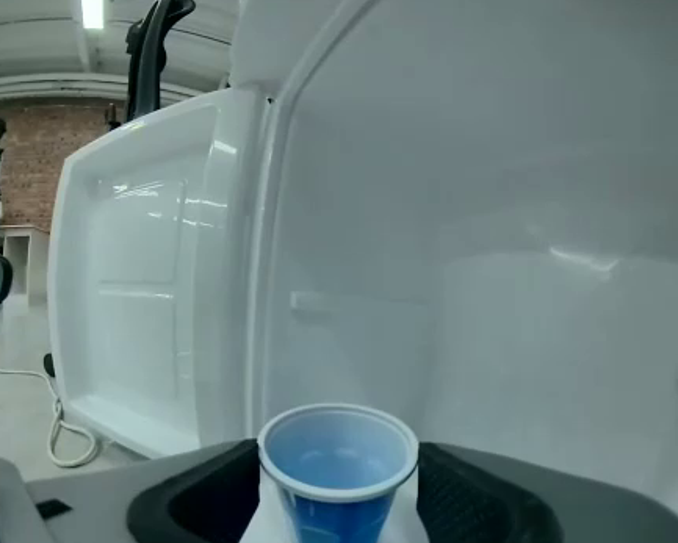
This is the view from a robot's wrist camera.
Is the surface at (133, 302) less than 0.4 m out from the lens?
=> Yes.
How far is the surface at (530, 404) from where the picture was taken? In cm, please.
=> Roughly 12.7 cm from the viewpoint.
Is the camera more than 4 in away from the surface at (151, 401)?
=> Yes.
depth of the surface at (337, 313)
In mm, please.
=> Roughly 165 mm from the viewpoint.
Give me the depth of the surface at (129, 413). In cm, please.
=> That's 19.1 cm.
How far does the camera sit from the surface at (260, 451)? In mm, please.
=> I'd say 70 mm.
